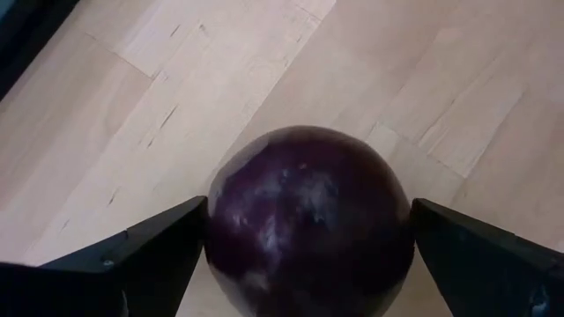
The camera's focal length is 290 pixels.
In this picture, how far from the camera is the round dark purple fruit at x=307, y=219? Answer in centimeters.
7.3cm

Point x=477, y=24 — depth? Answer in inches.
5.1in

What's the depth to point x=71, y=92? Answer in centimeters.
12.8cm

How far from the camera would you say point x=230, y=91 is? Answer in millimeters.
128mm

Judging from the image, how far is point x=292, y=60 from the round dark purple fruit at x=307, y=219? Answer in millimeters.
82mm

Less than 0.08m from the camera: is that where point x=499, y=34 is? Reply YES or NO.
NO

